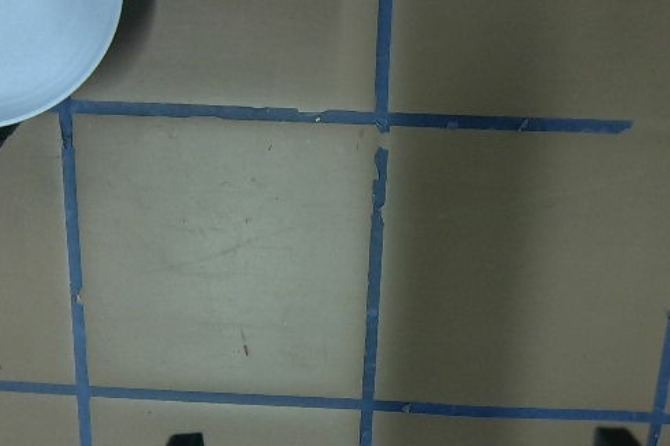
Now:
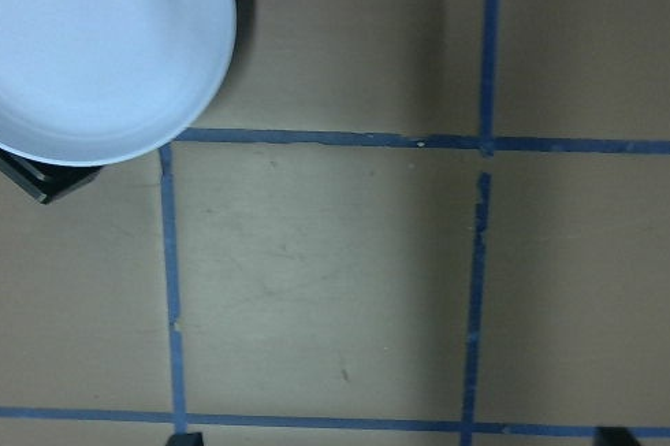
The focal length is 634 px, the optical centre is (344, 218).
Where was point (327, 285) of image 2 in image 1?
[228, 259]
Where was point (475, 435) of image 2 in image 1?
[376, 413]
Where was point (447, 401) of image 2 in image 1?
[348, 378]
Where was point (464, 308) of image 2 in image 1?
[363, 285]
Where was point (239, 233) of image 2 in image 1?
[140, 205]
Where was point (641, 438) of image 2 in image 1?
[544, 420]
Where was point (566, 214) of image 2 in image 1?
[462, 192]
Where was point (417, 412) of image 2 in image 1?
[318, 389]
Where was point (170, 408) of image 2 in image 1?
[73, 380]
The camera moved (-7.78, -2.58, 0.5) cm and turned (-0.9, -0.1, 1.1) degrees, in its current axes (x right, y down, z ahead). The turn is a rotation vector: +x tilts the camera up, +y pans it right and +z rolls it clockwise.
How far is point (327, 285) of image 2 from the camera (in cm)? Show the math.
In image 1: (228, 259)
Lens distortion: small
Without the rotation = (228, 259) rotated by (0.9, 0.1, -1.1) degrees = (230, 251)
Disparity in x = 230 - 327 = -97 px
Pixels from centre = 230 - 344 = -114 px
Depth = (focal length * move right - pixels from centre * move ahead) / disparity = (634 * (-7.78) - (-114) * 0.5) / (-97) = (-4932.52 - (-57)) / (-97) = -4875.52 / (-97) = 50.3 cm
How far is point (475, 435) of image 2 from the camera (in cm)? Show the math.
In image 1: (376, 413)
Lens distortion: small
Without the rotation = (376, 413) rotated by (0.9, 0.1, -1.1) degrees = (381, 402)
Disparity in x = 381 - 475 = -94 px
Pixels from centre = 381 - 344 = 37 px
Depth = (focal length * move right - pixels from centre * move ahead) / disparity = (634 * (-7.78) - 37 * 0.5) / (-94) = (-4932.52 - 18.5) / (-94) = -4951.02 / (-94) = 52.7 cm
